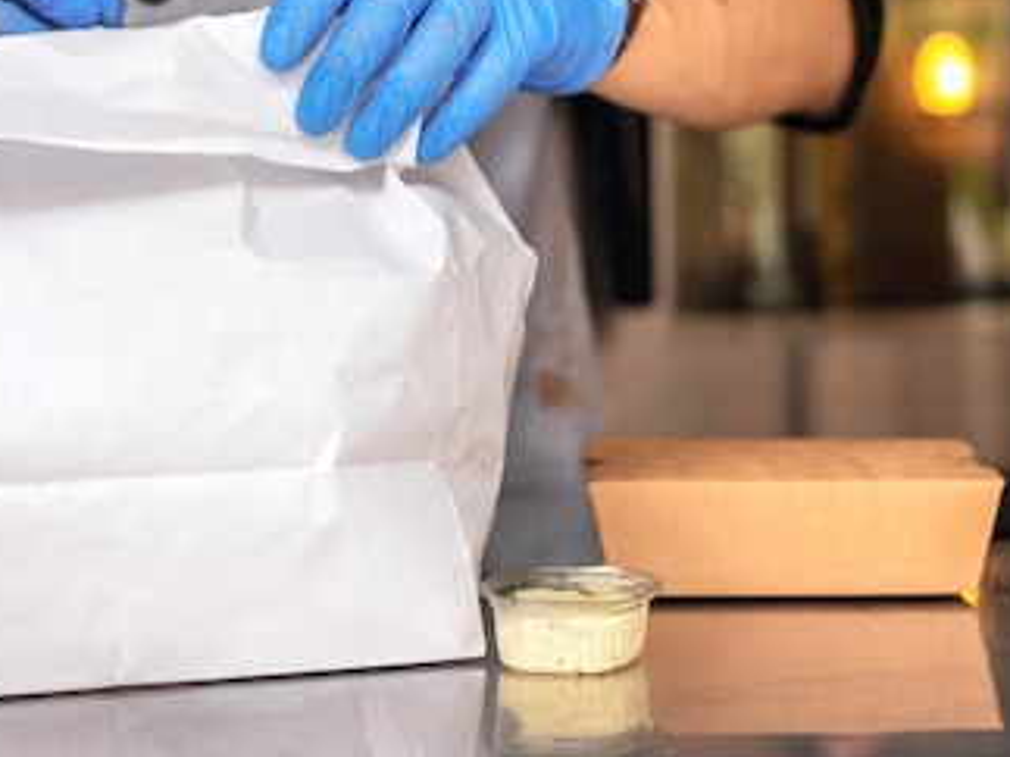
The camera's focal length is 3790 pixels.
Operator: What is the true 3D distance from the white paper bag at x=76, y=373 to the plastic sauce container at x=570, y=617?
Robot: ~20.8cm
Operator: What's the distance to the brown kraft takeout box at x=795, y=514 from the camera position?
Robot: ~149.8cm
